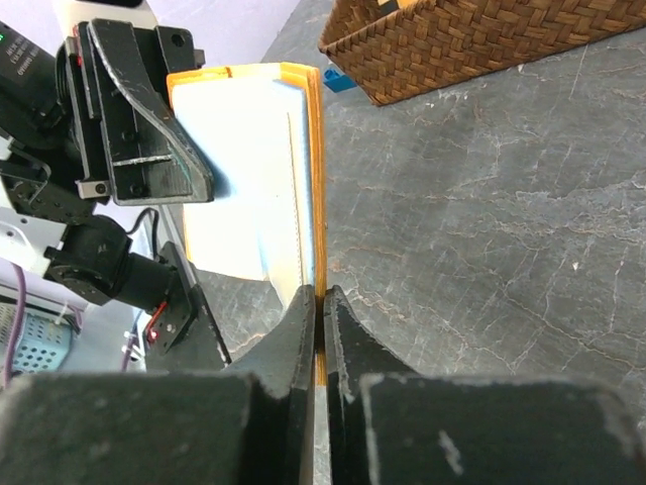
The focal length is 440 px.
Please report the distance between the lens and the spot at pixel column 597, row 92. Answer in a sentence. The camera sees the spot at pixel column 597, row 92 at a depth of 0.252 m.
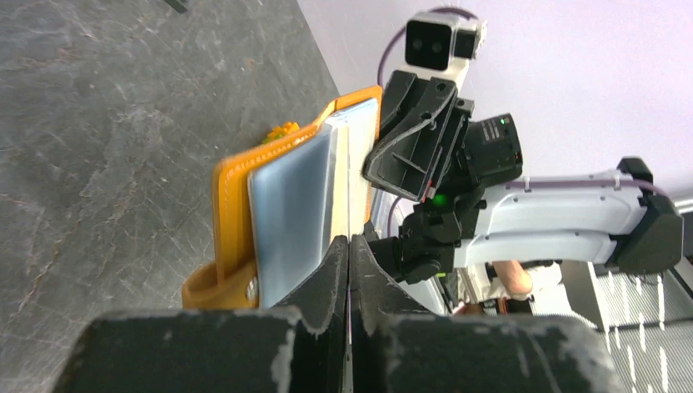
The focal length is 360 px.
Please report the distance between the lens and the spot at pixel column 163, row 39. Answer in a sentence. The camera sees the spot at pixel column 163, row 39 at a depth of 0.309 m.
